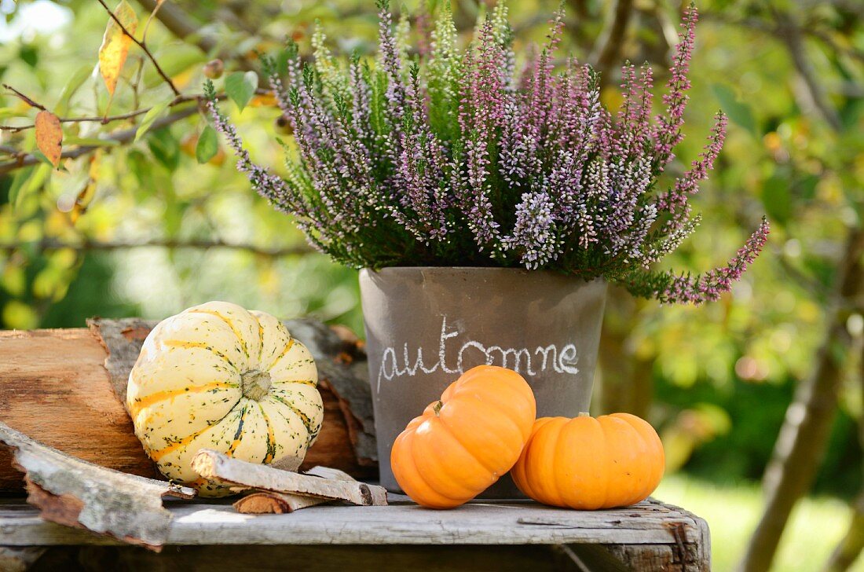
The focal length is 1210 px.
**Please estimate how far the tree bark piece at (x=283, y=480) lies from the chalkboard pot at (x=473, y=336).
A. 3.4cm
B. 5.7cm
C. 16.2cm
D. 9.6cm**
C. 16.2cm

**I'd like to know the width of the chalkboard pot at (x=473, y=336).
A. 138.6cm
B. 14.8cm
C. 65.8cm
D. 31.2cm**
B. 14.8cm

**wondering how long the dried leaf fragment at (x=49, y=136) is
A. 2.0cm
B. 3.6cm**
B. 3.6cm

**width of the dried leaf fragment at (x=49, y=136)?
A. 1.6cm
B. 2.7cm
C. 7.7cm
D. 4.6cm**
A. 1.6cm

**width of the white and green gourd at (x=223, y=391)?
A. 11.5cm
B. 54.1cm
C. 5.3cm
D. 25.0cm**
A. 11.5cm

**The tree bark piece at (x=283, y=480) length?
A. 22.7cm
B. 10.7cm
C. 48.2cm
D. 5.0cm**
B. 10.7cm

**Checking: how far is the white and green gourd at (x=223, y=391) from my camera right now?
A. 151.7cm
B. 71.9cm**
B. 71.9cm

